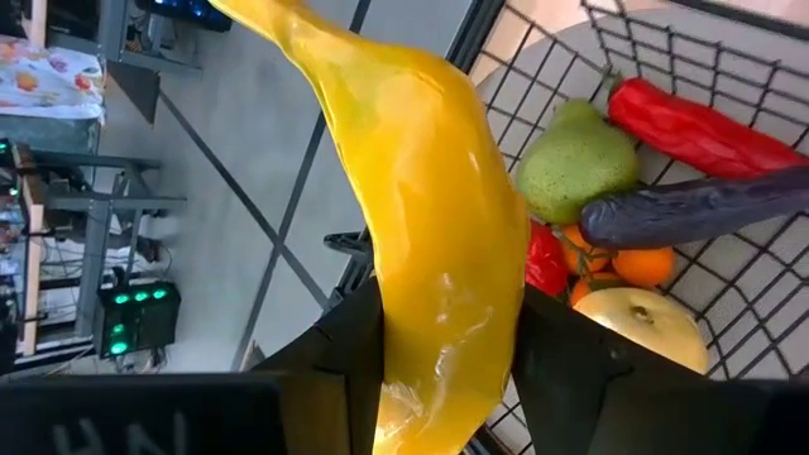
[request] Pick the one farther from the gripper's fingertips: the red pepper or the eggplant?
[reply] the red pepper
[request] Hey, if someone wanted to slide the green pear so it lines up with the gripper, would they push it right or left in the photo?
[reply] left
